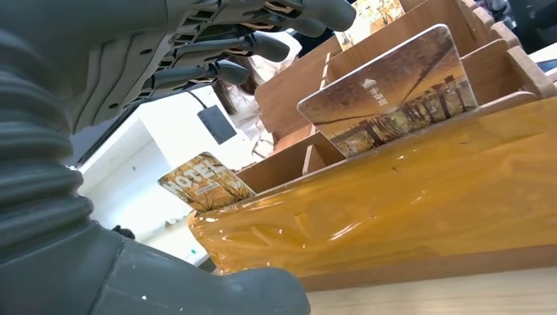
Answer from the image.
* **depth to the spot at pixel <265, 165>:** 0.171 m.
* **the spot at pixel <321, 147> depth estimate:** 0.149 m.
